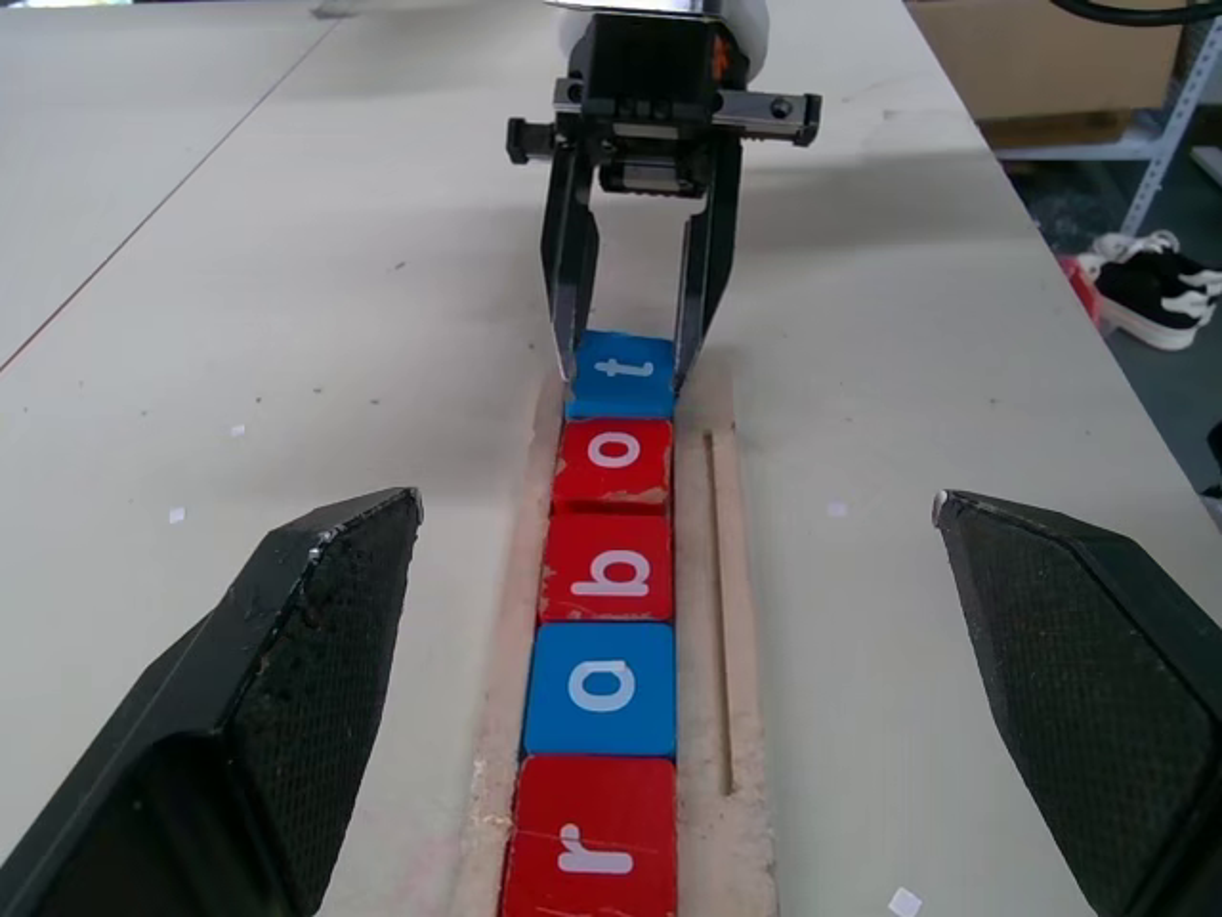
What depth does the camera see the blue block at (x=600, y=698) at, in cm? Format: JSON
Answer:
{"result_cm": 15.8}
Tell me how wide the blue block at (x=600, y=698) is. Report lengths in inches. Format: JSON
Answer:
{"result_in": 1.2}
